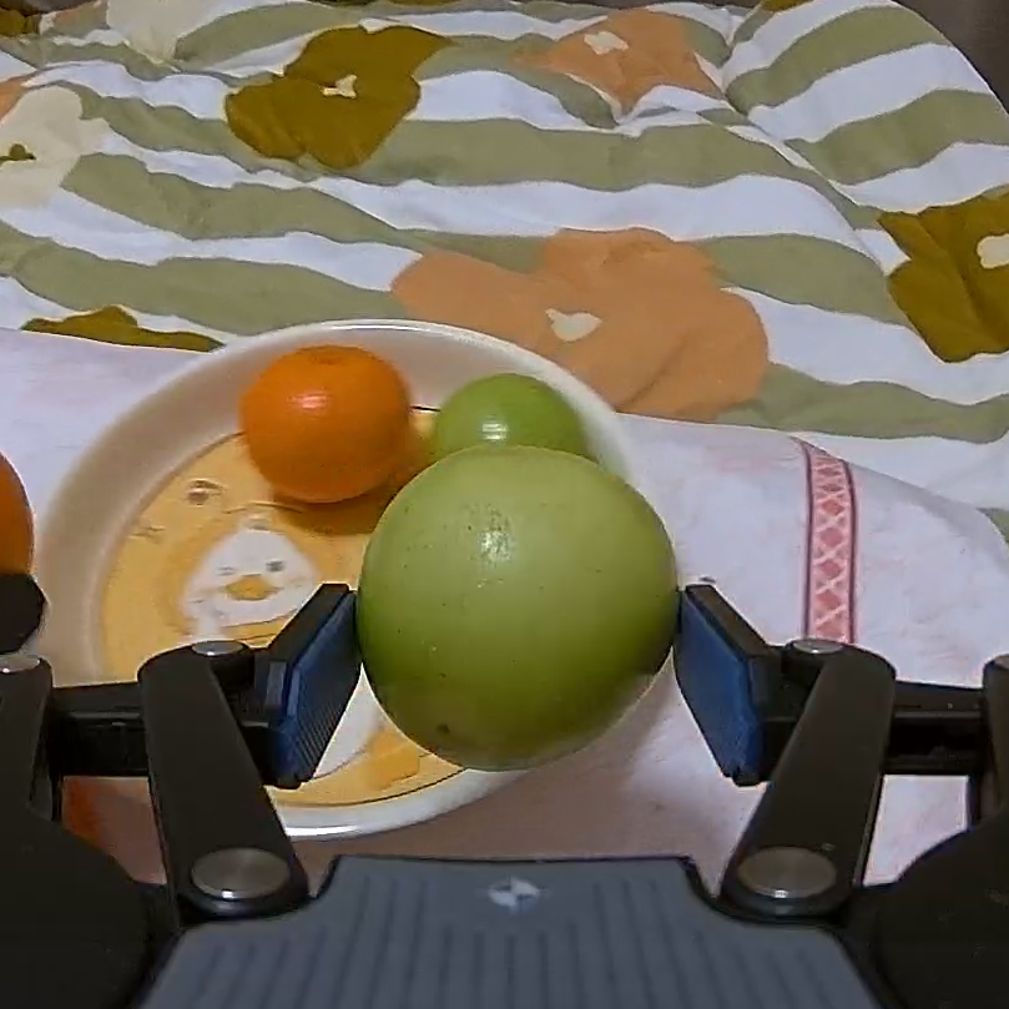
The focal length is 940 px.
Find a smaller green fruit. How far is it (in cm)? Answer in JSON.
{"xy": [509, 414], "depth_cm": 26.9}
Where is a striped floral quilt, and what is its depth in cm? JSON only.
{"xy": [435, 177], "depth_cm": 81.5}
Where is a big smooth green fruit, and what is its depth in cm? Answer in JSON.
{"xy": [516, 600], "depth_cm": 11.9}
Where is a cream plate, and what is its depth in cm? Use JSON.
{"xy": [84, 489], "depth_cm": 28.5}
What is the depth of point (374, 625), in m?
0.127
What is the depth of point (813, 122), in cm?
89.6
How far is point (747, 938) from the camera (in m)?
0.050
